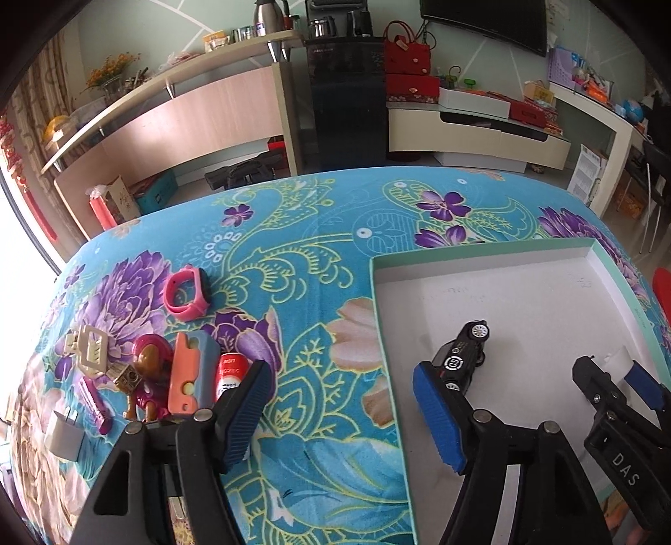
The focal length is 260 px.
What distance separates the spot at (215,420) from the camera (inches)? About 2.8 inches
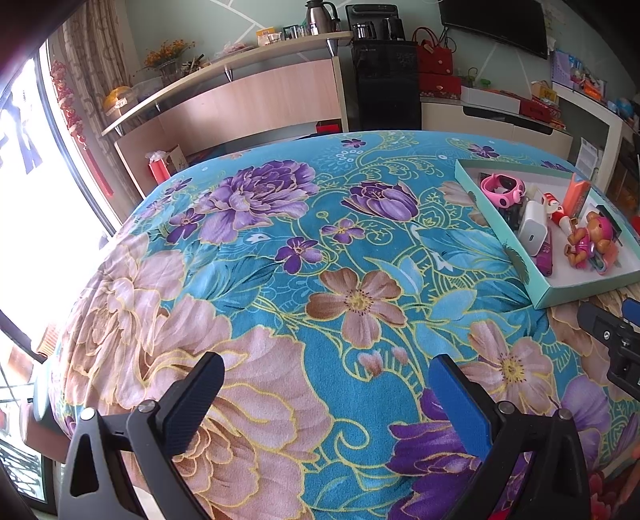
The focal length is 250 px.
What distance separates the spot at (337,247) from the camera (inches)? About 9.1 inches
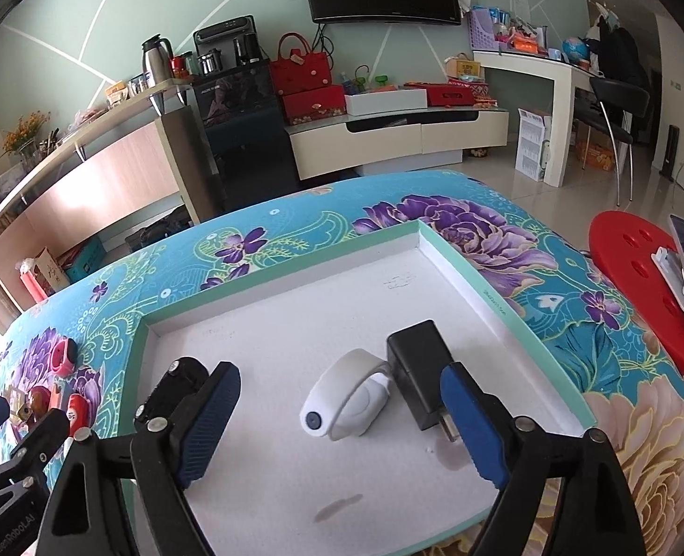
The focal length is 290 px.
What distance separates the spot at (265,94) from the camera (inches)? About 37.6 inches
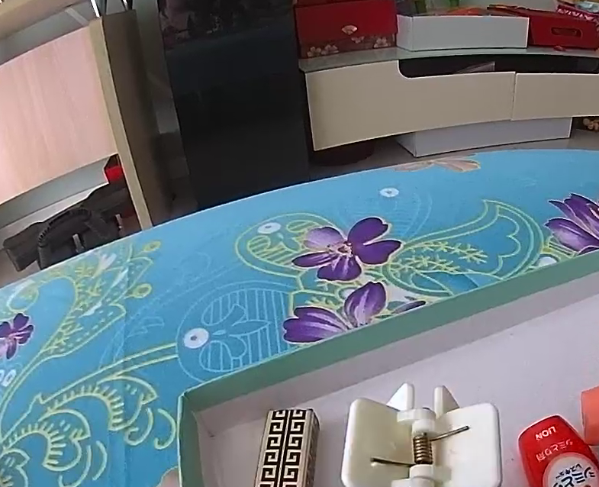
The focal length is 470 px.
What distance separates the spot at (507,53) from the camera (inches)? About 50.1 inches
